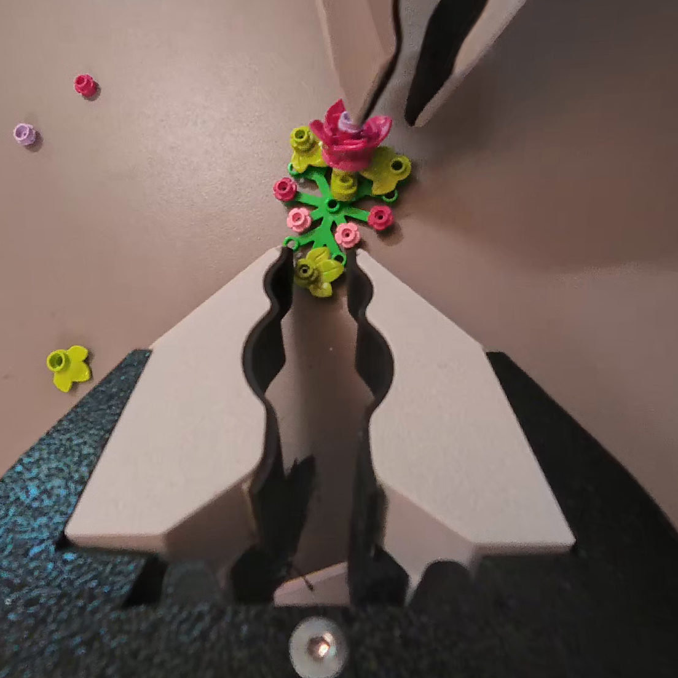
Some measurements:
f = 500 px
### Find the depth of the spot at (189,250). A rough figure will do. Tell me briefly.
The camera is 0.16 m from the spot at (189,250).

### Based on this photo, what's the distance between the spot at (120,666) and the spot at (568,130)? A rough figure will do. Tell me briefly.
About 0.16 m apart.

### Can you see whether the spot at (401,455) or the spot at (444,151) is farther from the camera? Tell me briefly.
The spot at (444,151) is the farther one.

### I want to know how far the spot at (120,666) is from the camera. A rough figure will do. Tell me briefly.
0.05 m.

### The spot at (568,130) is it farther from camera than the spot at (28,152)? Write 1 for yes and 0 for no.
0

